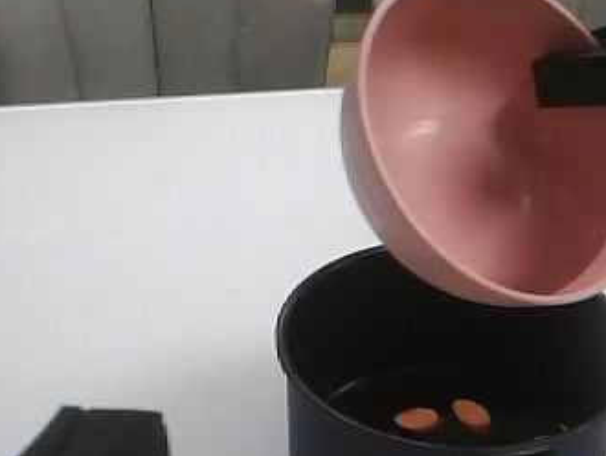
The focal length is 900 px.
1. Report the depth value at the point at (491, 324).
49.7cm.
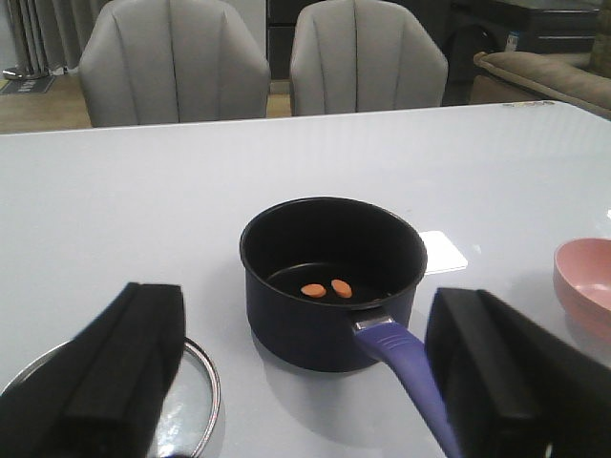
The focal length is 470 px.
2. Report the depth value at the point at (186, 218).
61.5cm.
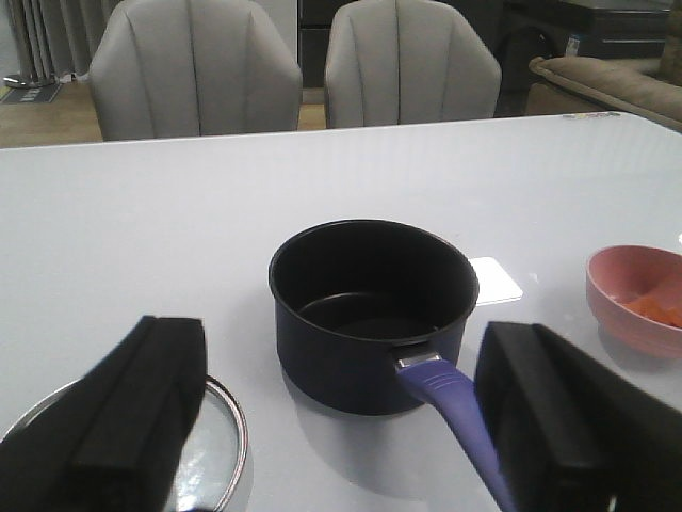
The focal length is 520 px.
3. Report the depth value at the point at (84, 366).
44.5cm.
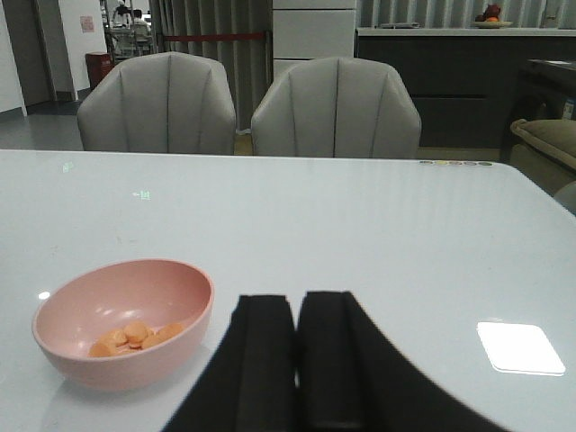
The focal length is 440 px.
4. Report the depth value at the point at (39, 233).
59.1cm.
